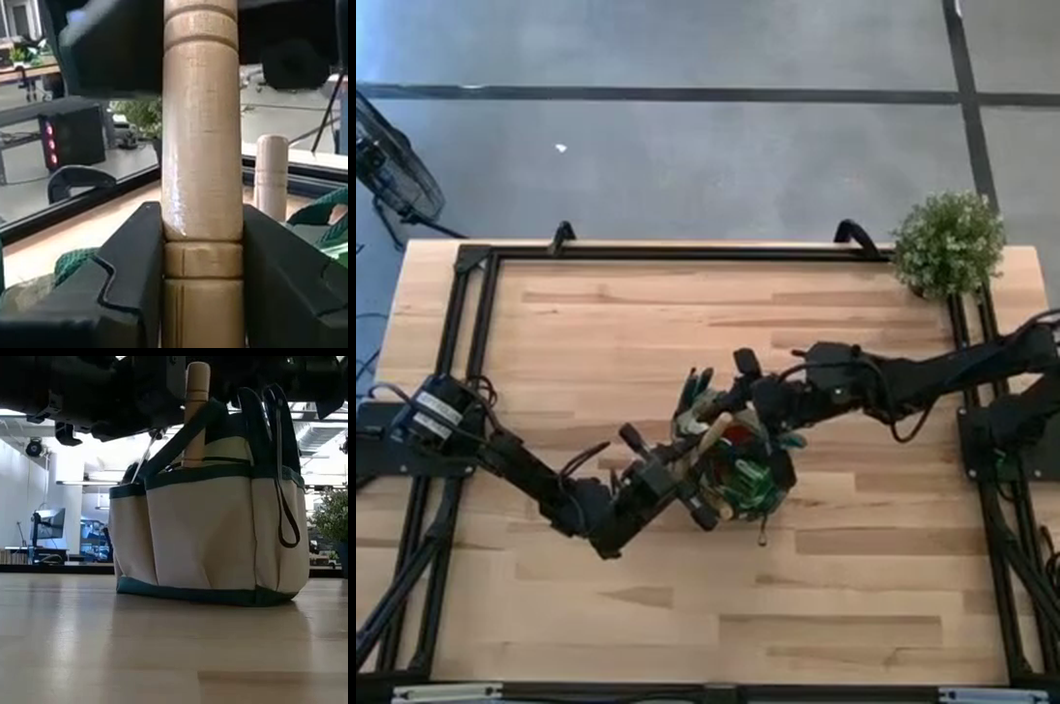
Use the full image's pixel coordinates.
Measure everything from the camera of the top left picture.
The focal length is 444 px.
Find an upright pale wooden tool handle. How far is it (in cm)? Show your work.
Location: (201, 109)
Opposite edges: (162, 166), (240, 165)
Size in pixels = √((240 − 162)² + (166 − 165)²) = 78 px
Real size ≈ 1.6 cm
Distance from the camera = focal length × real size / size in pixels = 444 × 1.6 / 78 = 9.1 cm
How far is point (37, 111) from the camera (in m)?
3.38
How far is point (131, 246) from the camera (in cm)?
8.1
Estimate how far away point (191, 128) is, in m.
0.09
